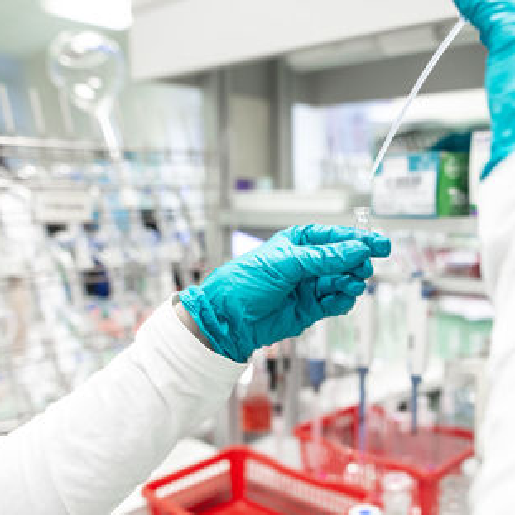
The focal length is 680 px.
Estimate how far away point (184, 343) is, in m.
0.607
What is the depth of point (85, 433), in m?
0.595
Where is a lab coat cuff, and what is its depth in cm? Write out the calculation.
Pixel: (191, 346)
Edge pixels: (153, 315), (235, 381)
Size in pixels = sqrt((235 - 153)**2 + (381 - 315)**2) = 105 px
Physical size ~ 9.5 cm
Depth = focal length * physical size / size in pixels = 680 * 9.5 / 105 = 61.5 cm
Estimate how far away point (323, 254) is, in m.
0.624
